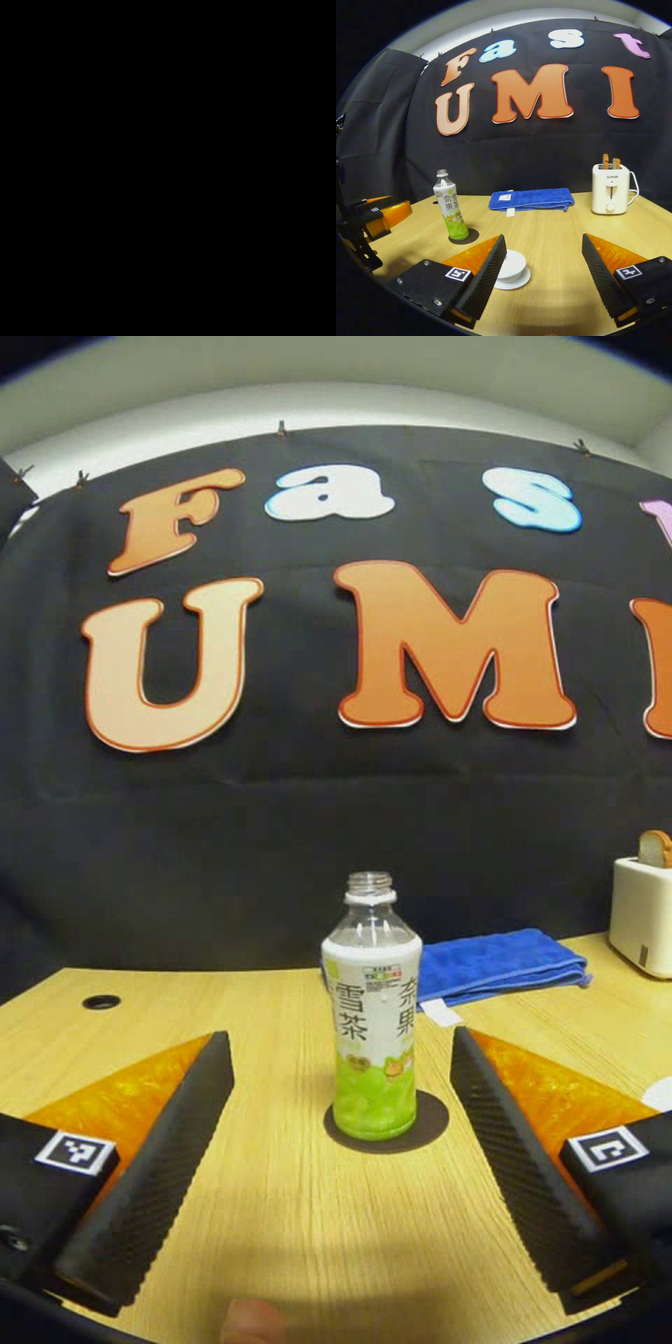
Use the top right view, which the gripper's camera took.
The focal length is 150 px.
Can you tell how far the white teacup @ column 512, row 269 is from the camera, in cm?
16.4 cm
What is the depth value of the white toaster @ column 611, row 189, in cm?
34.7 cm
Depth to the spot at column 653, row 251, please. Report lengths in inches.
5.0 in
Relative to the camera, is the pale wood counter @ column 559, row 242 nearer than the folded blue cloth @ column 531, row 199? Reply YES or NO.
YES
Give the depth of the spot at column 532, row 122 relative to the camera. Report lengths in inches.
24.8 in
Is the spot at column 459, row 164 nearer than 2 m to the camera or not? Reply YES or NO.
YES
